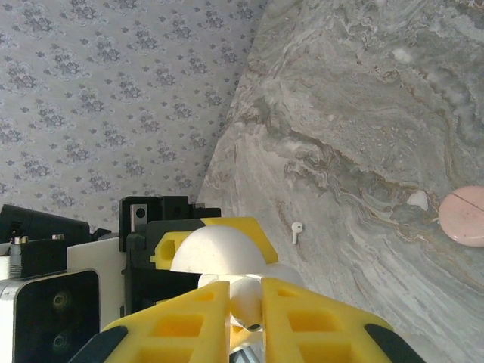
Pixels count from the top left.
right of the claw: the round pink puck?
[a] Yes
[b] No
[a] Yes
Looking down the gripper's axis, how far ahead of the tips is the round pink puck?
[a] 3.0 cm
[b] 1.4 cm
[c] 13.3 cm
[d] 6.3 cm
[c] 13.3 cm
